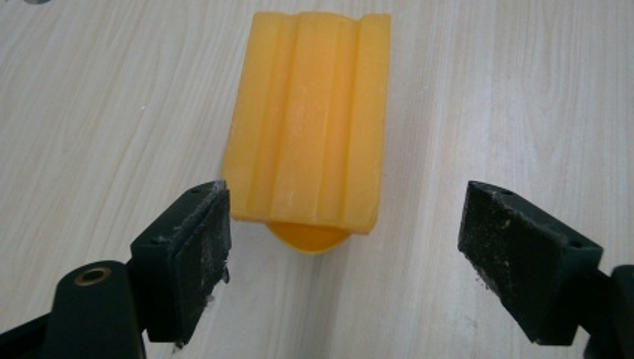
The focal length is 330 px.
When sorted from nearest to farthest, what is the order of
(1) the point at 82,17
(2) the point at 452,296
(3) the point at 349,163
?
(3) the point at 349,163 → (2) the point at 452,296 → (1) the point at 82,17

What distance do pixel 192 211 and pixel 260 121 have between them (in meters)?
0.08

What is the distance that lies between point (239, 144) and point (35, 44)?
0.28m

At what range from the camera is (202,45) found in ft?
0.89

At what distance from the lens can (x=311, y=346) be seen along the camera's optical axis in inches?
7.90

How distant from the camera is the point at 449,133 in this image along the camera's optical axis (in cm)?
22.9

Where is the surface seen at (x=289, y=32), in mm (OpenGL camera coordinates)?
(-14, 74, -162)

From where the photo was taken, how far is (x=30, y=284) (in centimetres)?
23.0

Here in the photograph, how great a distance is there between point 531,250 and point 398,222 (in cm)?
14.5

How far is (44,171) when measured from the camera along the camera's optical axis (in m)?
0.25

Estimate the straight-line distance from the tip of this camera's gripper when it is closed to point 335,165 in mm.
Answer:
29

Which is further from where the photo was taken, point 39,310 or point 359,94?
point 39,310

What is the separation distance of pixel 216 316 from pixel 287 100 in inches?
5.86

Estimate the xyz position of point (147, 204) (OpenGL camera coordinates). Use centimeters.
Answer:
(-12.5, -1.8, -23.7)

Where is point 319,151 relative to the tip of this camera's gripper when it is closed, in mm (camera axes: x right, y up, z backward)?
(-9, 20, -28)

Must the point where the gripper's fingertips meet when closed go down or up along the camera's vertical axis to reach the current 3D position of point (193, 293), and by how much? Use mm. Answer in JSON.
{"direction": "down", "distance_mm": 18}

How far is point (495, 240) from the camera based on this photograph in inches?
3.29

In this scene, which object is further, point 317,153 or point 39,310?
point 39,310

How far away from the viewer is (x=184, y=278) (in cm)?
6.8

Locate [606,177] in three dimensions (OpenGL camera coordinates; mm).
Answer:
(189, 2, -210)

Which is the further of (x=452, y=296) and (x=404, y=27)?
(x=404, y=27)

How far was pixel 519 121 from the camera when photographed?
226mm

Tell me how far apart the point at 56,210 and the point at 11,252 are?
4.2 cm

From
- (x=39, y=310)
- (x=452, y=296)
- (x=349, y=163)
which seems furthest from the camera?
(x=39, y=310)

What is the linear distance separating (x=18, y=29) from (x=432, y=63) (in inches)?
14.42

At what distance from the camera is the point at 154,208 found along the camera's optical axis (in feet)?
0.77

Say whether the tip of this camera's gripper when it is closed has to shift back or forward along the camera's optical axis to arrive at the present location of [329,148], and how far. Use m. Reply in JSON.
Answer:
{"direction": "forward", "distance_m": 0.028}
